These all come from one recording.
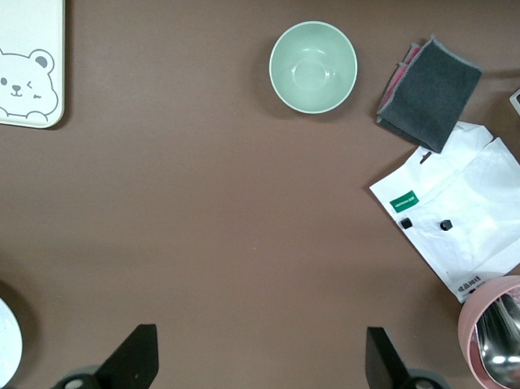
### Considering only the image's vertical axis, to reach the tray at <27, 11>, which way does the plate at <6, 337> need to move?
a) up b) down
a)

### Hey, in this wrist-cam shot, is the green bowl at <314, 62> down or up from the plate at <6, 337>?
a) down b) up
b)

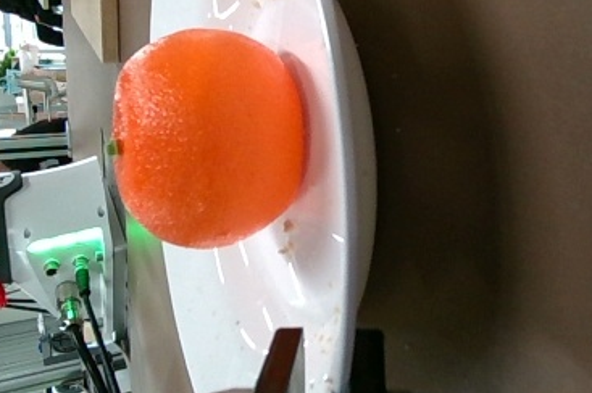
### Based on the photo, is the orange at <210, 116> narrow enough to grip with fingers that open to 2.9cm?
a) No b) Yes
a)

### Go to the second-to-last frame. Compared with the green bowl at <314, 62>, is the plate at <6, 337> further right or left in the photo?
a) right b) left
b)

